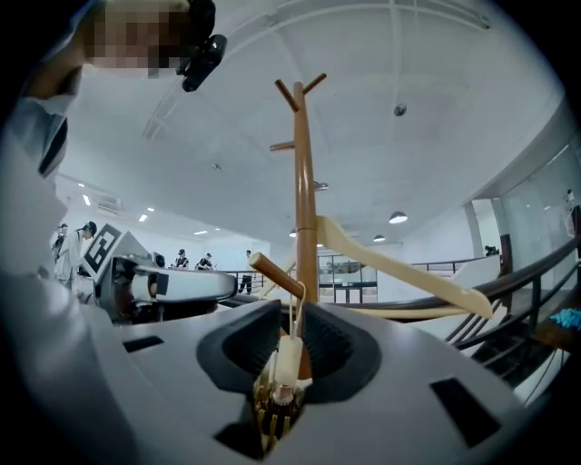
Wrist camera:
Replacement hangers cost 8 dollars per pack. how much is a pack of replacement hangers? A pack costs 8 dollars.
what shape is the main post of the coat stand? It's a long, straight, round pole.
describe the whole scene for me A wooden coat stand with short pegs rises in the middle of a bright, white-walled room, with a pale hanger on it and a gripper in front at the bottom. Several people are in the background near railings and equipment, and someone with a blurred face leans in at the top left. The view is fisheye, with dark corners.
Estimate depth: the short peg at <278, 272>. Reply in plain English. 0.15m.
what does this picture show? A fisheye view from a gripper close to a wooden coat stand and hanger in a large white indoor space, with people in the background.
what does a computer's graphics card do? It renders images and video and sends them to the display.
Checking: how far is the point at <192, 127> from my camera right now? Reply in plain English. Its depth is about 1.82m.
